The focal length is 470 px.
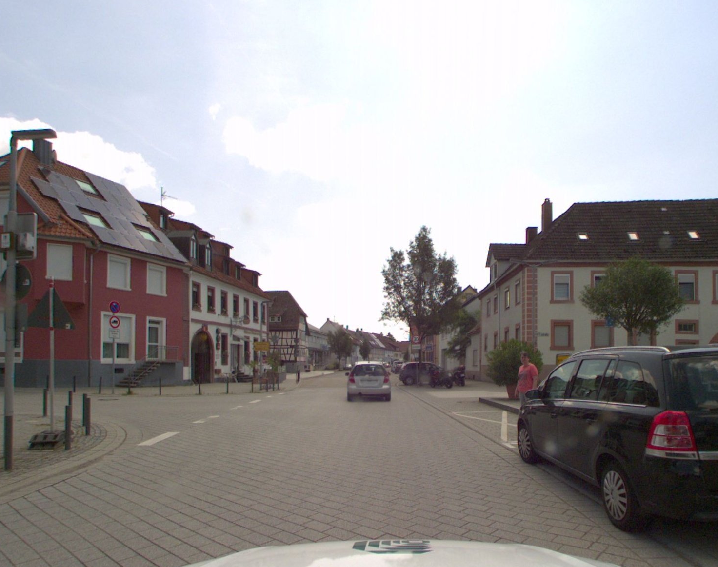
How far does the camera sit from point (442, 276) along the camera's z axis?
100 ft

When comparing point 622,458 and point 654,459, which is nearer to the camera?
point 654,459

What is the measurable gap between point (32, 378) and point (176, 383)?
311 inches

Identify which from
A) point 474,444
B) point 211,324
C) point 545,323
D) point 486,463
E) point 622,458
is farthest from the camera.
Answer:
point 211,324

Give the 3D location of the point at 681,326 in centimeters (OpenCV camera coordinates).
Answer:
(1791, 232, 2525)

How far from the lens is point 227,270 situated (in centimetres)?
4153

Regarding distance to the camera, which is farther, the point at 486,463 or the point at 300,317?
the point at 300,317

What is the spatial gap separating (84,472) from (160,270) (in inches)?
1001

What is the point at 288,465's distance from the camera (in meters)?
6.70

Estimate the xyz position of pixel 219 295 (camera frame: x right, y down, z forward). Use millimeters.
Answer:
(-10627, 1061, 37430)

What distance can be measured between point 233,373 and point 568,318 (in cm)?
2618

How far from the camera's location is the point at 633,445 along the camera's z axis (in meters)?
3.34

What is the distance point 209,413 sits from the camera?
1393cm

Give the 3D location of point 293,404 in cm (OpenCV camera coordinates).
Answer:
(-227, 424, 1639)

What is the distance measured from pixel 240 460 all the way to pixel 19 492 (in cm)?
272

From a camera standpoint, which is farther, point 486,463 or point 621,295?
point 621,295

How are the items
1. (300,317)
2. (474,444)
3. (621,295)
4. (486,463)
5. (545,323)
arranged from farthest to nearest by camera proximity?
(300,317), (545,323), (621,295), (474,444), (486,463)

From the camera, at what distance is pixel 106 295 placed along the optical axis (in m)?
27.0

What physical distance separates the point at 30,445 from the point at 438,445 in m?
7.13

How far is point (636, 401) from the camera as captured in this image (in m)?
3.83

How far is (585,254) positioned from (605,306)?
55.2 ft

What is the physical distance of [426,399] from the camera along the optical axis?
60.4ft

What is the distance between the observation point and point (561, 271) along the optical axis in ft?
88.4
